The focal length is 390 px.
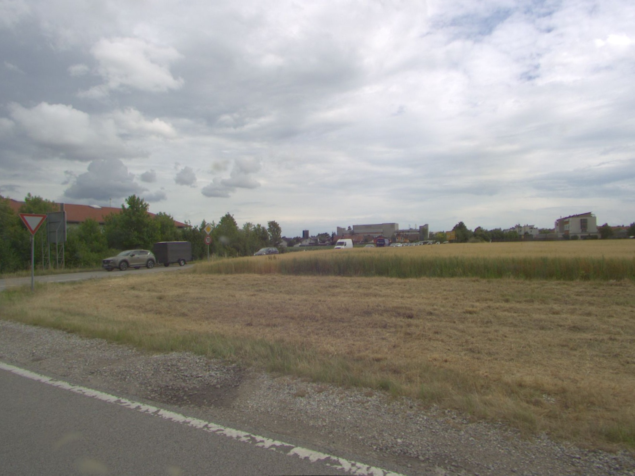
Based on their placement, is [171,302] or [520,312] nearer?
[520,312]

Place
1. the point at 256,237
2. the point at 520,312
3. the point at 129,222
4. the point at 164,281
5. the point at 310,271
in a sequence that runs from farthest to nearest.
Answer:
the point at 256,237
the point at 129,222
the point at 310,271
the point at 164,281
the point at 520,312

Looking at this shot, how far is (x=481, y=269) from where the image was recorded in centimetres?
1745

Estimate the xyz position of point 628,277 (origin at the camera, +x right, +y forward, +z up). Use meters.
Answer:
(11.78, 14.82, -1.43)

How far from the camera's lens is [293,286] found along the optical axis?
49.6 feet

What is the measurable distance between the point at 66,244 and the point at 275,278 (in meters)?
30.7

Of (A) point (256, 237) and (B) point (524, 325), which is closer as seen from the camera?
(B) point (524, 325)

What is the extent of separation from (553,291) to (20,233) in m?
42.5

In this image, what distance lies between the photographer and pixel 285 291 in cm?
1403

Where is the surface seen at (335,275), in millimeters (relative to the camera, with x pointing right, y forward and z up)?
(903, 19085, -1798)

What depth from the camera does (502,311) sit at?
9.46 m

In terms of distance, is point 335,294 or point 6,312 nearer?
point 6,312

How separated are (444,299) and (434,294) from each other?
2.45 feet

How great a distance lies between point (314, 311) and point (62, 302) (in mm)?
7566

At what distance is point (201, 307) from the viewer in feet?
34.3

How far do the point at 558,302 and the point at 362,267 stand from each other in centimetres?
1004

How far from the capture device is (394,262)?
1889cm

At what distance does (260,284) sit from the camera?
16.2m

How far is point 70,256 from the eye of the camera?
38.5m

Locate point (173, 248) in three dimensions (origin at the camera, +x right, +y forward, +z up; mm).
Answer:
(-13558, 36575, -905)

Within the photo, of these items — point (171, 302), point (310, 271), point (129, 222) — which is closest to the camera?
point (171, 302)

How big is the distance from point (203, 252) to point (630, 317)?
171ft

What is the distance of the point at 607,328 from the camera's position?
7.32 m
